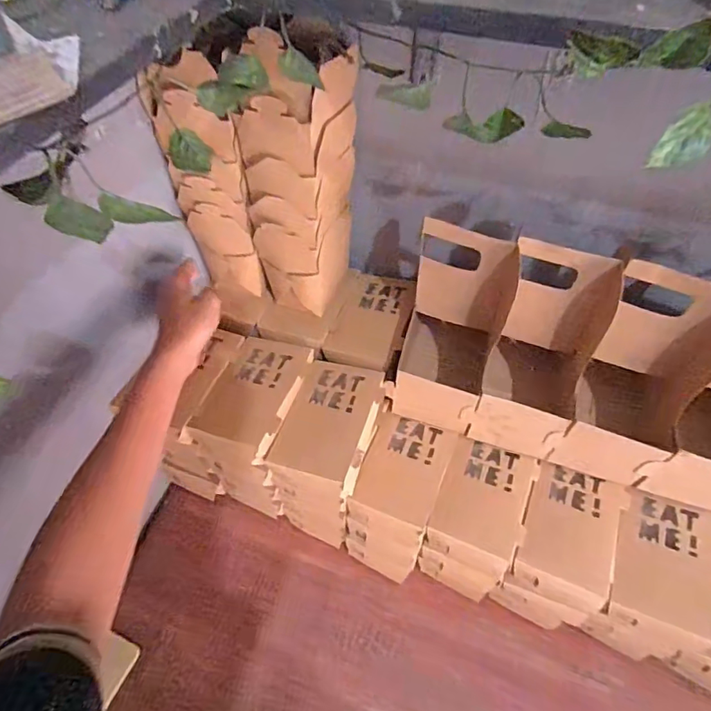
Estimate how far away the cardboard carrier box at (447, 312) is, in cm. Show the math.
Edge pixels: (473, 231), (438, 427)
Physical size ≈ 22.1 cm
Size in pixels = sqrt((473 - 438)^2 + (427 - 231)^2) = 199 px
Focal length ≈ 490 px
Depth = focal length * physical size / size in pixels = 490 * 22.1 / 199 = 54.4 cm
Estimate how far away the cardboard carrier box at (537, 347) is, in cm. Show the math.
Edge pixels: (573, 249), (518, 454)
Physical size ≈ 22.6 cm
Size in pixels = sqrt((573 - 518)^2 + (454 - 249)^2) = 212 px
Depth = focal length * physical size / size in pixels = 490 * 22.6 / 212 = 52.2 cm
